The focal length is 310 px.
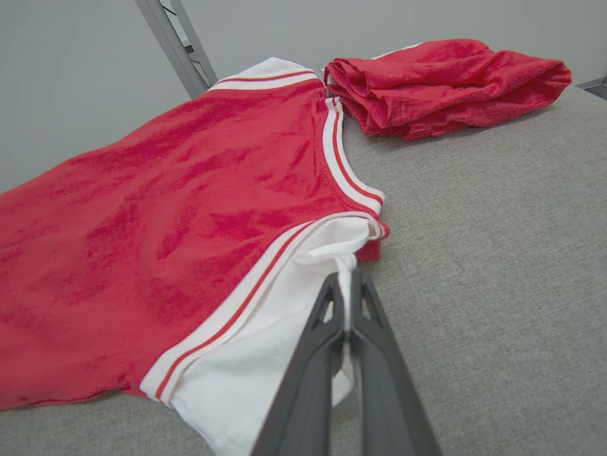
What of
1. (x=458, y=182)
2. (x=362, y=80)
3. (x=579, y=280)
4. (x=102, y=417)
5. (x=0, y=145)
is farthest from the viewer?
(x=0, y=145)

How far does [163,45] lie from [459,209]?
2.102 ft

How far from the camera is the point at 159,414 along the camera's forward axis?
15.3 cm

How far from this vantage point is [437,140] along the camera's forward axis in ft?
0.75

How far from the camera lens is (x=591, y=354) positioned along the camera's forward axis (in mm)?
118

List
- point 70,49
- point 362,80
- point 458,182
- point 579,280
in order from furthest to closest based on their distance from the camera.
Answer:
point 70,49 → point 362,80 → point 458,182 → point 579,280

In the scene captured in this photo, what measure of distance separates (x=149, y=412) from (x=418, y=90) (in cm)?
25.2

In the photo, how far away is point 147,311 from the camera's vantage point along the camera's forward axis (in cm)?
19.0

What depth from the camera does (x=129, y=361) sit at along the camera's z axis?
0.17m

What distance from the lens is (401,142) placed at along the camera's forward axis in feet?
0.77

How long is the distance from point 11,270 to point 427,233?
27.8 cm

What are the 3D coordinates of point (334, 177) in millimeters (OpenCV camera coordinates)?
(21, -35, 216)

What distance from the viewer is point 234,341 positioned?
0.14 m

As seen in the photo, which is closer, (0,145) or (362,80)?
(362,80)

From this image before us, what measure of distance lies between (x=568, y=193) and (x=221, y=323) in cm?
21.0

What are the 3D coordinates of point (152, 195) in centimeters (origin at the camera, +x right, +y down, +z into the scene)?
(-11.3, -2.4, 24.9)

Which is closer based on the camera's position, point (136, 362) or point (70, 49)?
point (136, 362)

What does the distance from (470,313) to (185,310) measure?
14.9 centimetres

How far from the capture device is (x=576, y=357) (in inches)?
4.69

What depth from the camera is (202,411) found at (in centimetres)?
13.1

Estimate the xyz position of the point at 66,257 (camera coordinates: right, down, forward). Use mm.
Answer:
(-160, 20, 228)

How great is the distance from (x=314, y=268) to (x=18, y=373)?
18.1 cm

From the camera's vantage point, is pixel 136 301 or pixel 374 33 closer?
pixel 136 301
